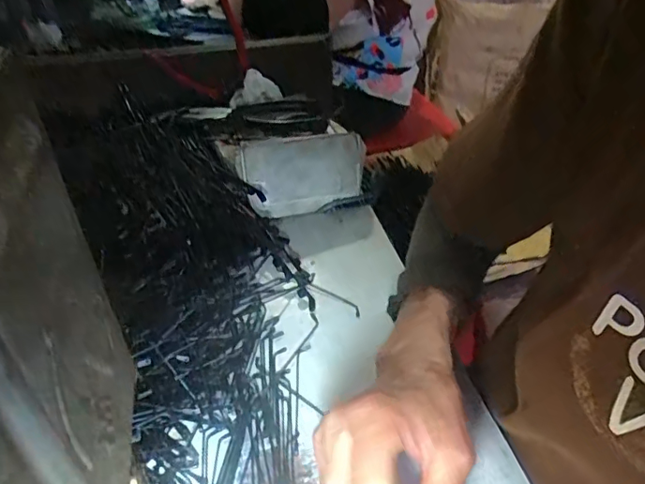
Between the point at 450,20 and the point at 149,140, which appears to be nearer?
the point at 149,140

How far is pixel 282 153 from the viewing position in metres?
0.483

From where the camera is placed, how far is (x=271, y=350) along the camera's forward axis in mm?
389

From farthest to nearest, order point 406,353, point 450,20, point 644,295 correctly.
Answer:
1. point 450,20
2. point 406,353
3. point 644,295

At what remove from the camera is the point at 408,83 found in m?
1.127

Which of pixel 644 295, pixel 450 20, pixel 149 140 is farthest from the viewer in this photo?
pixel 450 20

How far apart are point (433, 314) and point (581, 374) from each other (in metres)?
0.102

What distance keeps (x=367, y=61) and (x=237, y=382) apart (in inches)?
31.94

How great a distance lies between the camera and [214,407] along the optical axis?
0.348m

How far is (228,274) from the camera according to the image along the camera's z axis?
17.29 inches

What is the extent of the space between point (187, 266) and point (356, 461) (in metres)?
0.236

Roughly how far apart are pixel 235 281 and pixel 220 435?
0.448 ft

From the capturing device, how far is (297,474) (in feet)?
1.046

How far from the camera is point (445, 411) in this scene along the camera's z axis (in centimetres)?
27.5

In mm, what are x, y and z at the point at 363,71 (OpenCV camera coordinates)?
(80, -333, 1027)

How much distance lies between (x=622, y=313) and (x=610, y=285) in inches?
0.49

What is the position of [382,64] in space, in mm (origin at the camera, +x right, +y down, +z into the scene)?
(121, -354, 1045)

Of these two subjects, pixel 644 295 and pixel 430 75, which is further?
pixel 430 75

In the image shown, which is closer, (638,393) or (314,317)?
(638,393)

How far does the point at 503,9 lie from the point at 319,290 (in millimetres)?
1512

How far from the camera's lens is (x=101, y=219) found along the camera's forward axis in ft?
1.290

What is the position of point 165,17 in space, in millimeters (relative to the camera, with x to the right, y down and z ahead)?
(-288, -411, 961)

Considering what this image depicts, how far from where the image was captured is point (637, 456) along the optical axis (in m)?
0.222
